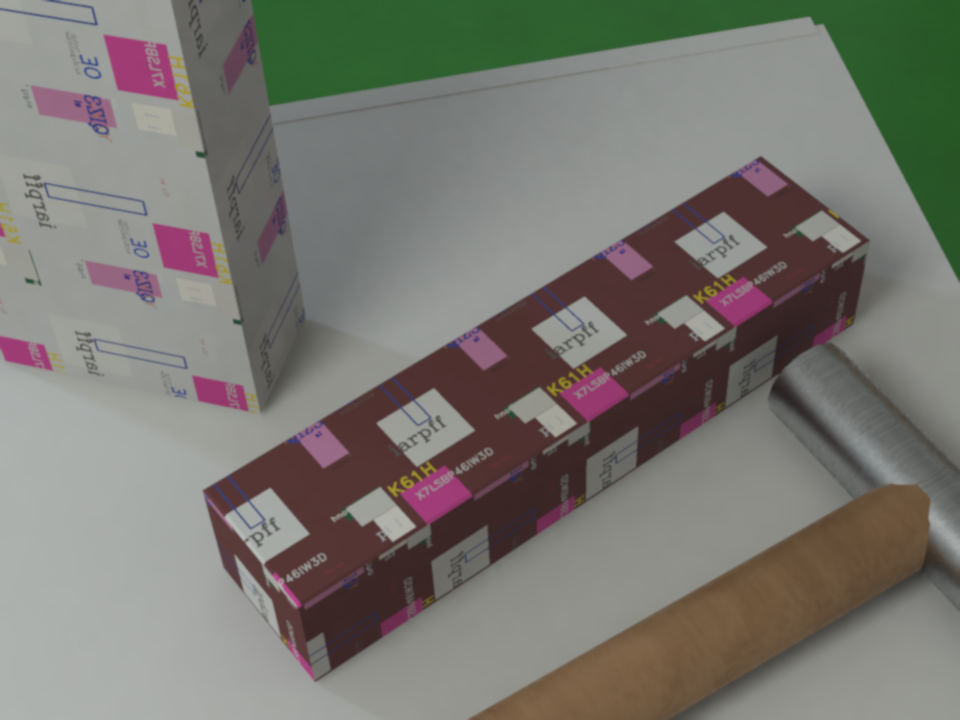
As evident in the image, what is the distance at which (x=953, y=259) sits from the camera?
3.479ft

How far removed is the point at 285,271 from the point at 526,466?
10.5 centimetres

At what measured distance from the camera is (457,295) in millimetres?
546

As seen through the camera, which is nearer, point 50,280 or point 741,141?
point 50,280

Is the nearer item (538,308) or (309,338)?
(538,308)

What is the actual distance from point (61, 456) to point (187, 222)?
3.77 inches

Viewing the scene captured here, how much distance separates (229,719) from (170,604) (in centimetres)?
4.1

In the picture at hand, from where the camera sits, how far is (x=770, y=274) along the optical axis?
49.5 centimetres

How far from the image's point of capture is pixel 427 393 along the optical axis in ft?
1.547

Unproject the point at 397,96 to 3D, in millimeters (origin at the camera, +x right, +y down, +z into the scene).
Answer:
(-29, -93, 607)

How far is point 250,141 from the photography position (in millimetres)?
466

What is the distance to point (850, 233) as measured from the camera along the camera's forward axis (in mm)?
504

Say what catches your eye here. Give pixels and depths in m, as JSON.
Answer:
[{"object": "box", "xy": [532, 413], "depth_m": 0.466}]

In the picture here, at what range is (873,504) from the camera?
46.0 cm

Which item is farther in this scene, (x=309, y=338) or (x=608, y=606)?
(x=309, y=338)

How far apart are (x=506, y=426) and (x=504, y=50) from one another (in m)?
0.774

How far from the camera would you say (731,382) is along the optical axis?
1.653 feet

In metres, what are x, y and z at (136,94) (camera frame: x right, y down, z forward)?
(-0.085, -0.065, 0.426)
